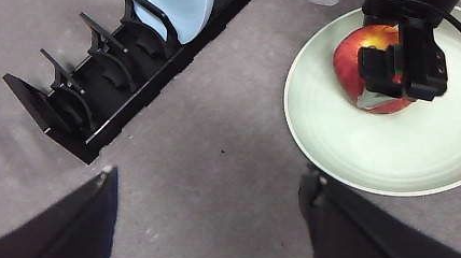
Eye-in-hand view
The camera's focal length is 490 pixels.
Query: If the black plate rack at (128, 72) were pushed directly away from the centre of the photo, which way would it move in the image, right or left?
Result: Left.
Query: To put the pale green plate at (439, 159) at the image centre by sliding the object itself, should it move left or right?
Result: Left.
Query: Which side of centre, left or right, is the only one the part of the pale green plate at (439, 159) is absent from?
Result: Left.
